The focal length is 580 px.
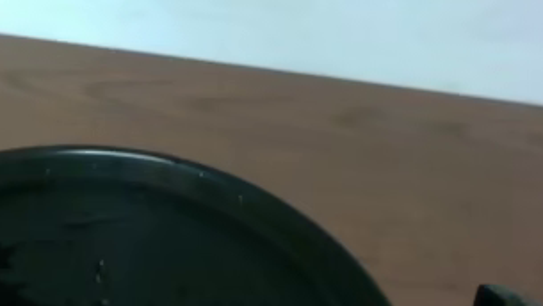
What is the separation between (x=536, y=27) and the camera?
57.1 cm

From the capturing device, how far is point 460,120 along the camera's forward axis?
1.834 ft

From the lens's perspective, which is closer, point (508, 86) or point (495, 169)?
point (495, 169)

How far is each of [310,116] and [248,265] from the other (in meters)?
0.214

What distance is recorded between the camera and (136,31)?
612mm

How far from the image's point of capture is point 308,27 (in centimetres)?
59.2

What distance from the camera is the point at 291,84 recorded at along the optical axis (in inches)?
23.13

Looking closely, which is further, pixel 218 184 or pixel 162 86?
pixel 162 86

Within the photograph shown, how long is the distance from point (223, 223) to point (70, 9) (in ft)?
1.191

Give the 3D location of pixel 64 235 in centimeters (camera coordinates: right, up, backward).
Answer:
(-12.9, -5.2, -34.8)

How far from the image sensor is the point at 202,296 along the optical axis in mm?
323

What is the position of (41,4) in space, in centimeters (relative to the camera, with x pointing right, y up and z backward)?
(-25.5, 16.6, -60.7)

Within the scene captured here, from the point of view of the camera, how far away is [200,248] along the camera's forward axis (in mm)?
356

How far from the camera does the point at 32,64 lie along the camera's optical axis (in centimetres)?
56.3

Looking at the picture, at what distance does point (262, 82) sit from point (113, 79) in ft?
0.490

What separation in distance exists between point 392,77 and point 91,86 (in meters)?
0.301

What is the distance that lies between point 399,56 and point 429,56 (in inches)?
1.09

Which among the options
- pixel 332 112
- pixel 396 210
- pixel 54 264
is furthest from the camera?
pixel 332 112

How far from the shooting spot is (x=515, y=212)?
1.448 feet

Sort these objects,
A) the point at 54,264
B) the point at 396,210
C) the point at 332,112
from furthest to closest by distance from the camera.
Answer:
1. the point at 332,112
2. the point at 396,210
3. the point at 54,264

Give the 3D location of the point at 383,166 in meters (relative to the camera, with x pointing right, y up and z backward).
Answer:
(0.084, -0.010, -0.473)

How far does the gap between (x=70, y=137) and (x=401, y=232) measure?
0.856 feet
